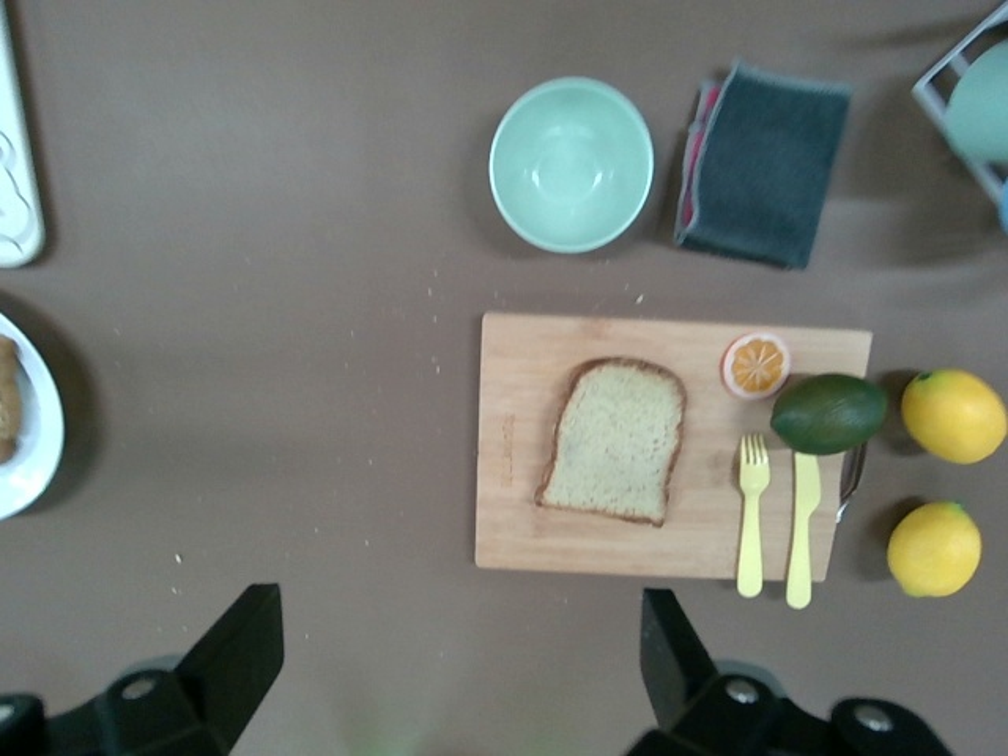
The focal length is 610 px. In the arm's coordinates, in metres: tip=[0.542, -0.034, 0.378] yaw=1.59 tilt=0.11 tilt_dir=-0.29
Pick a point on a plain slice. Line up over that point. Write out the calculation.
Plain slice: at (618, 437)
Where the gripper would land: (504, 358)
Gap right in the image ≈ 0.096 m
Gap up in the image ≈ -0.067 m
Image right, in the arm's axes = (cos(yaw), sin(yaw)) = (cos(1.59), sin(1.59)) = (-0.019, 1.000)
Image up, in the arm's axes = (-sin(yaw), cos(yaw)) = (-1.000, -0.019)
Move = gap right × image right + gap up × image up = 0.096 × (-0.019, 1.000) + (-0.067) × (-1.000, -0.019) = (0.065, 0.097) m
New position = tip + move = (0.542, -0.034) + (0.065, 0.097) = (0.607, 0.063) m
Length of the move = √(0.065² + 0.097²) = 0.117 m
Already lined up (within 0.02 m)? 0.117 ≥ 0.02, so no
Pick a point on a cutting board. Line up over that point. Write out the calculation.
Cutting board: at (529, 355)
Where the gripper would land: (504, 358)
Gap right in the image ≈ 0.022 m
Gap up in the image ≈ 0.003 m
Image right, in the arm's axes = (cos(yaw), sin(yaw)) = (cos(1.59), sin(1.59)) = (-0.019, 1.000)
Image up, in the arm's axes = (-sin(yaw), cos(yaw)) = (-1.000, -0.019)
Move = gap right × image right + gap up × image up = 0.022 × (-0.019, 1.000) + 0.003 × (-1.000, -0.019) = (-0.003, 0.022) m
New position = tip + move = (0.542, -0.034) + (-0.003, 0.022) = (0.539, -0.012) m
Length of the move = √((-0.003)² + 0.022²) = 0.022 m
Already lined up (within 0.02 m)? 0.022 ≥ 0.02, so no
